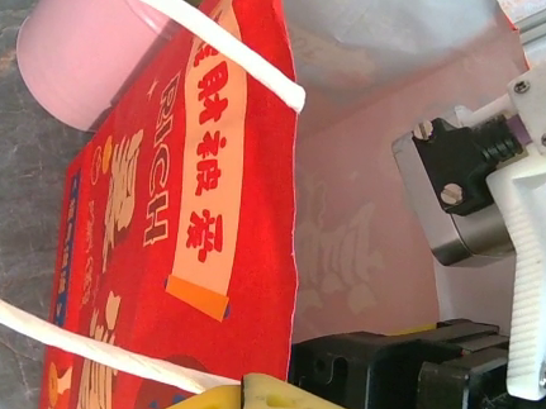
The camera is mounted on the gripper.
**Question:** depth from camera for the surface at [312, 112]
**Answer:** approx. 25.4 cm

**Question:** From the camera's point of view, is the surface at [525, 323] or the surface at [490, 42] farther away?
**Answer:** the surface at [490, 42]

**Question:** Looking at this photo, what's the depth of the surface at [533, 153]?
**Answer:** approx. 13.7 cm

